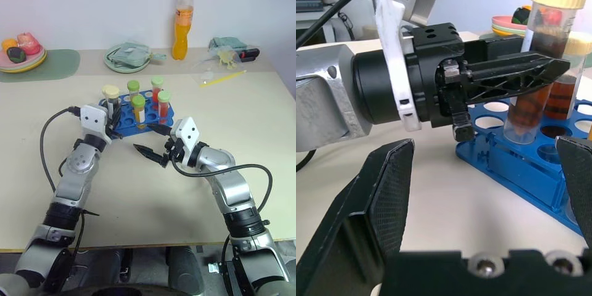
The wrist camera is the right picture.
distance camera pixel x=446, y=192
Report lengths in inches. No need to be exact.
~9 in
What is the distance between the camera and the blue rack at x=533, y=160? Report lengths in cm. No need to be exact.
~19 cm
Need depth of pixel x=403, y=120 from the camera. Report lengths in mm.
~164 mm
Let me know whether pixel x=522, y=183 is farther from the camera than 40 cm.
no
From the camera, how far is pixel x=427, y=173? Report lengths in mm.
~248 mm
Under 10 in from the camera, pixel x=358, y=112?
yes
